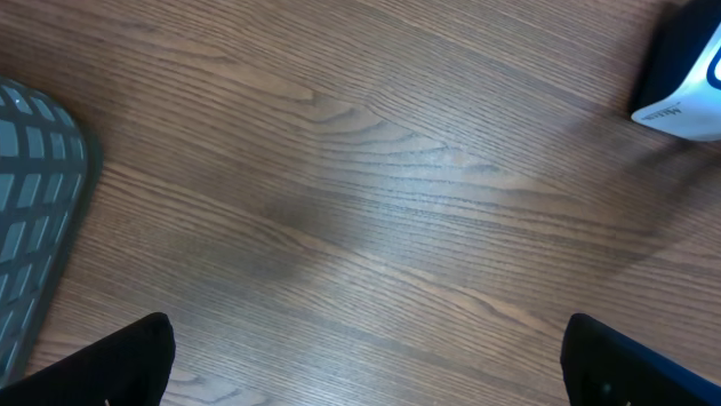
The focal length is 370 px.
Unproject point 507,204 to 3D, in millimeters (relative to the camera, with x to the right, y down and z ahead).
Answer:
(141, 1, 355)

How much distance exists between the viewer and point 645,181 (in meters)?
0.364

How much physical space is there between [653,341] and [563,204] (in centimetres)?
17.6

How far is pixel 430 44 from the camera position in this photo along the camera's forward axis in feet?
1.112

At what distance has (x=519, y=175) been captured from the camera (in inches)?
13.94

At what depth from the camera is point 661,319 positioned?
1.235 feet

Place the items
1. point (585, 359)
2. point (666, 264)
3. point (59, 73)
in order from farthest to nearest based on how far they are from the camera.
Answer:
point (666, 264), point (59, 73), point (585, 359)

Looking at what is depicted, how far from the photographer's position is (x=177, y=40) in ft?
1.057

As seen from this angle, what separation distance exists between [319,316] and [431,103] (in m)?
0.224

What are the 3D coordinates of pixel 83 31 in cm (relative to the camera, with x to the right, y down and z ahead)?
(-23.8, -14.7, 31.6)

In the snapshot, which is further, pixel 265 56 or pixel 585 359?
pixel 265 56

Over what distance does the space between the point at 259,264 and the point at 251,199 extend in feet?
0.198

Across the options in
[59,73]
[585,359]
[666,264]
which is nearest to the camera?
[585,359]

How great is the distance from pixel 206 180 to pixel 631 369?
32.9 cm

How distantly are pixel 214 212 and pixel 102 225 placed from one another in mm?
99

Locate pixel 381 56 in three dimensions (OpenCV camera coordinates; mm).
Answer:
(19, -133, 336)

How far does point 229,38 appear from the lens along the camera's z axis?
0.325 metres

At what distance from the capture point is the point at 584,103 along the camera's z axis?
354 mm

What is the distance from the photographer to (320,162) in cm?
33.9

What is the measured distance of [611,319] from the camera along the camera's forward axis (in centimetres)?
37.2

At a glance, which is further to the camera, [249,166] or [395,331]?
[395,331]

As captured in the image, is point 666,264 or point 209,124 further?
point 666,264

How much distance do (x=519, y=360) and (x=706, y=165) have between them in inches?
10.69
